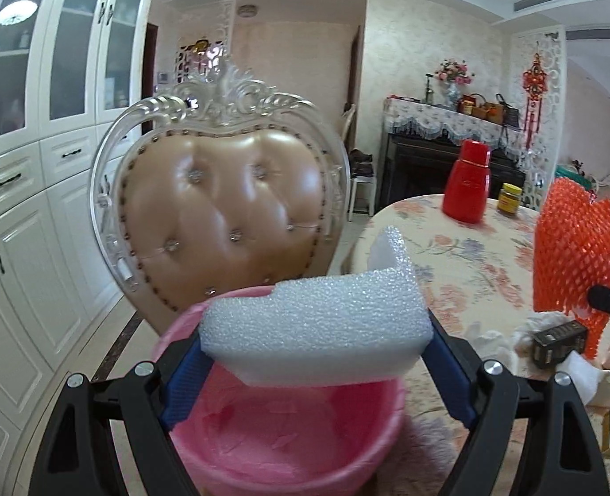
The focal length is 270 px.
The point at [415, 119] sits 2.154 m from the camera.
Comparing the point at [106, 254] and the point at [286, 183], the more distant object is the point at [286, 183].
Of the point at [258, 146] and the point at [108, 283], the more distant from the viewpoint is the point at [108, 283].
